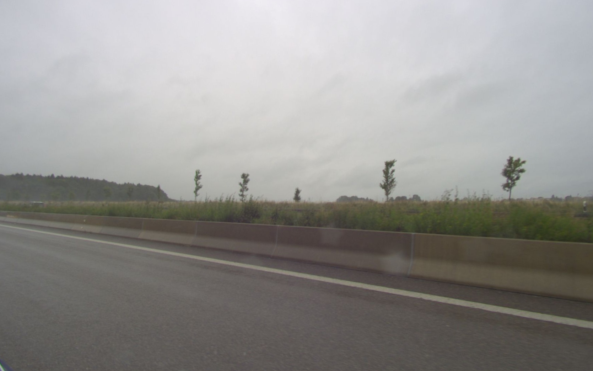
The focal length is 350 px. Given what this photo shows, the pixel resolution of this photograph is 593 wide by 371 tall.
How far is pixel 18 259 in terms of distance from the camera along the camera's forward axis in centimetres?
917

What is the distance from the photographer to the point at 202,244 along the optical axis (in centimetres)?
1054

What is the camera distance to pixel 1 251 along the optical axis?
10.6 meters

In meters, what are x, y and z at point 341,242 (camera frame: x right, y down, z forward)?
(0.99, 1.21, 7.79)

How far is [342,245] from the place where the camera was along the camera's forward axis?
7792mm

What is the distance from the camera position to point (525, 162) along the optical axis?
26.9 m

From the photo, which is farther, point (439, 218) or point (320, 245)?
point (320, 245)

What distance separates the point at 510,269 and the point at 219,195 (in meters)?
8.83

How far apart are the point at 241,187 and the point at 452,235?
40777 millimetres

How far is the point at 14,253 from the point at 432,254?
455 inches

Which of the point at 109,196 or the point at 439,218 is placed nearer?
the point at 439,218

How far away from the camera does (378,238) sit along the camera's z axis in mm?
7244

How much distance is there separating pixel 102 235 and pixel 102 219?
97 cm

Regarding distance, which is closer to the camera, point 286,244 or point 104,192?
point 286,244

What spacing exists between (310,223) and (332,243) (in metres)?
1.42

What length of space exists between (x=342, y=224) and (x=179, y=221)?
6073 millimetres

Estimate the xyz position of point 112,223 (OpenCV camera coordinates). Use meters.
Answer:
(-7.98, 1.62, 15.05)

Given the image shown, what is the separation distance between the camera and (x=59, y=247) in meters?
11.7

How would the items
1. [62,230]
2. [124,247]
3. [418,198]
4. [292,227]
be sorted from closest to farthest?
[292,227]
[124,247]
[62,230]
[418,198]

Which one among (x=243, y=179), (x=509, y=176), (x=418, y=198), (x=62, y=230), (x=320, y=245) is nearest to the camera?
(x=320, y=245)

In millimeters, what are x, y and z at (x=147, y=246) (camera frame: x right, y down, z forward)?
(-4907, 1957, 11480)

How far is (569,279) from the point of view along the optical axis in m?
5.28

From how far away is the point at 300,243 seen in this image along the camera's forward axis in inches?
333
